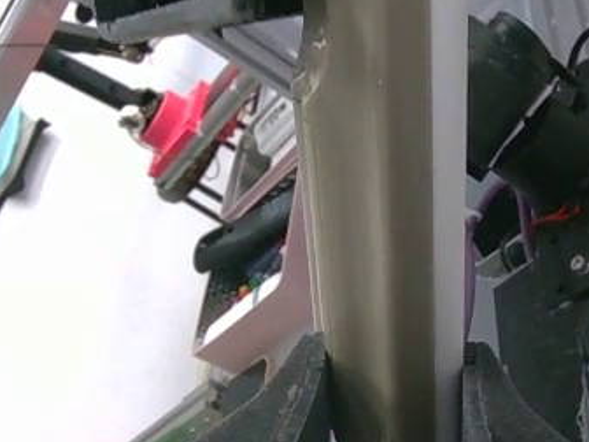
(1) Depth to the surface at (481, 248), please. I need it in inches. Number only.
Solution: 21.6
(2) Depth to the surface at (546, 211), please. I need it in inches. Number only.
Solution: 19.3
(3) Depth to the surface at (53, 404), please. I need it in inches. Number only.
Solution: 106.8
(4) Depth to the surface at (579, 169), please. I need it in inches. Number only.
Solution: 18.3
